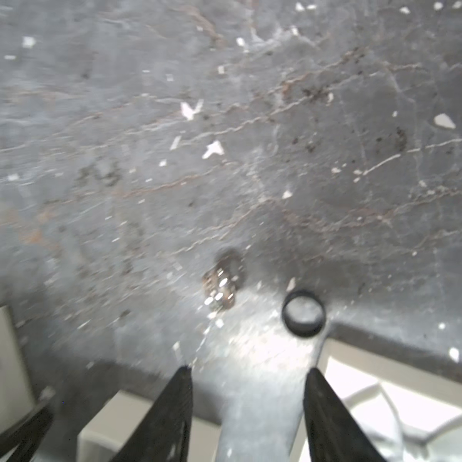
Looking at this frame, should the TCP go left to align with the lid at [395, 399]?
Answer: No
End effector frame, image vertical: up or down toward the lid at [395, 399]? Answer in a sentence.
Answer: Move down in the image.
